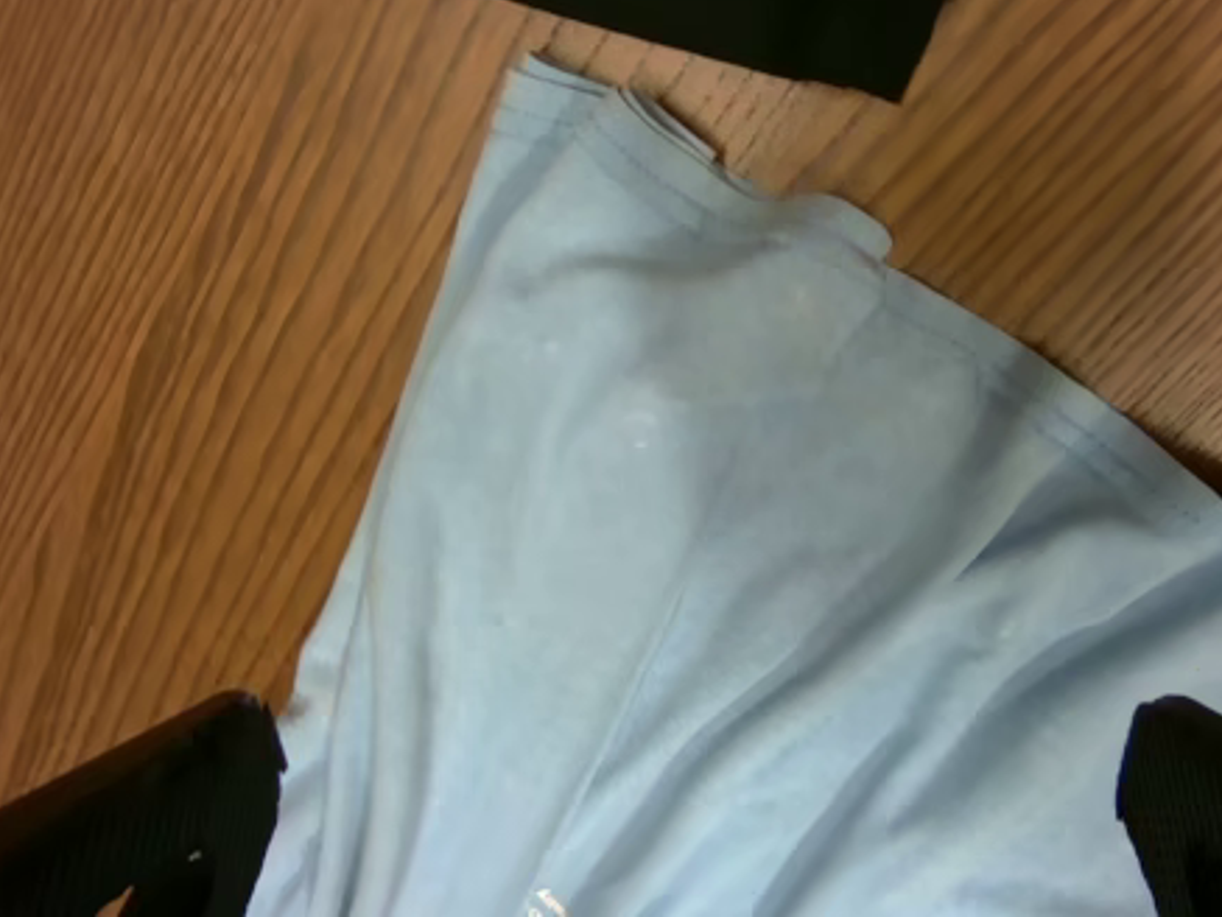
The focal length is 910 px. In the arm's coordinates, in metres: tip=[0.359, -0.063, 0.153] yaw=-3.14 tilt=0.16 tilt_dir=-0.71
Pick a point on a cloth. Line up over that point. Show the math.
Cloth: pixel (784, 580)
Where the gripper would land: (775, 355)
Gap right in the picture ≈ 0.005 m
Gap up in the picture ≈ -0.068 m
Picture right, in the arm's axes = (cos(yaw), sin(yaw)) = (cos(-3.14), sin(-3.14)) = (-1.000, -0.002)
Picture up, in the arm's axes = (-sin(yaw), cos(yaw)) = (0.002, -1.000)
Move = gap right × picture right + gap up × picture up = 0.005 × (-1.000, -0.002) + (-0.068) × (0.002, -1.000) = (-0.005, 0.068) m
Target = tip + move = (0.359, -0.063) + (-0.005, 0.068) = (0.354, 0.005) m
Length of the move = √((-0.005)² + 0.068²) = 0.068 m
Lined up already (within 0.02 m)? 0.068 ≥ 0.02, so no
